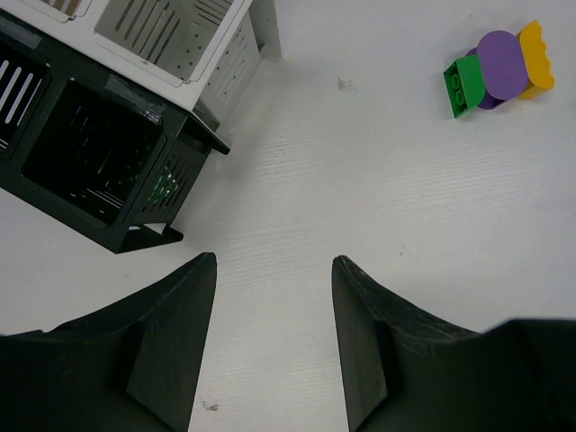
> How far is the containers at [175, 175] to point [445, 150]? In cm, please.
My estimate is 25.7cm.
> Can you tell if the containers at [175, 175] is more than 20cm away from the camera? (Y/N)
Y.
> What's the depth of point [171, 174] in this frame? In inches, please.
Maybe 11.0in.
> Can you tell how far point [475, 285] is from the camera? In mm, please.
About 345mm from the camera.
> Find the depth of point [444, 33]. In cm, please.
About 34.3cm from the camera.
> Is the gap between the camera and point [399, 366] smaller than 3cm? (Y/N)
N.
